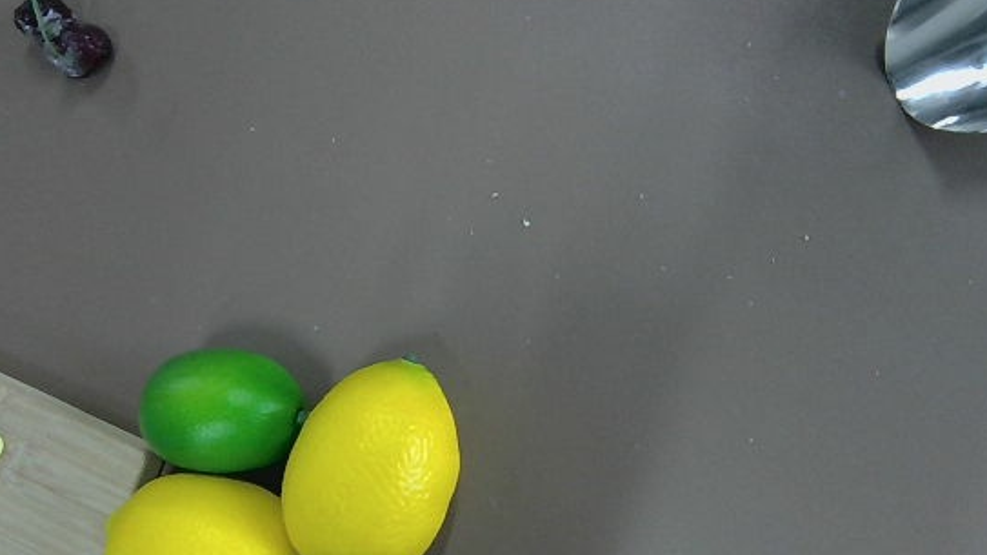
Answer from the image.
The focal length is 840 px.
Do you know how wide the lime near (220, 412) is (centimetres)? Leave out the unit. 6.5
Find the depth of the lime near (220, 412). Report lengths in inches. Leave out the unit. 13.4
